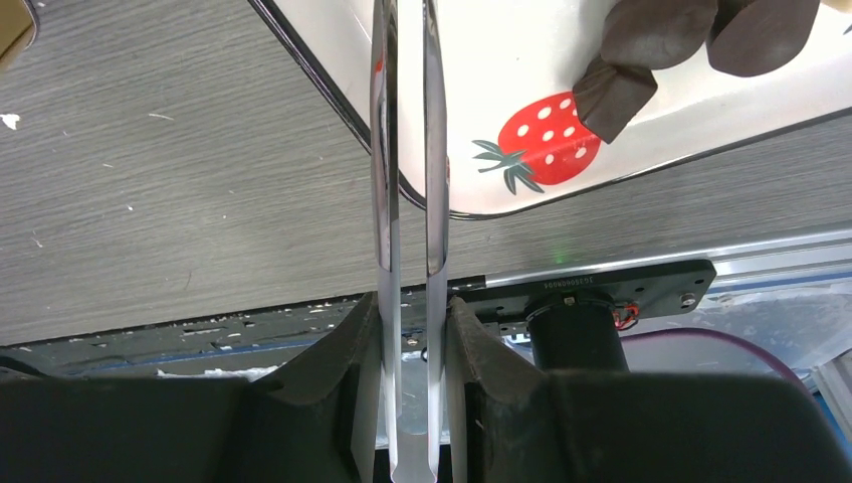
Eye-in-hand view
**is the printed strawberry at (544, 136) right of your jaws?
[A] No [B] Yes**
B

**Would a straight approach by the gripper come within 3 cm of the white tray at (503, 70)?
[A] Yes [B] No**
B

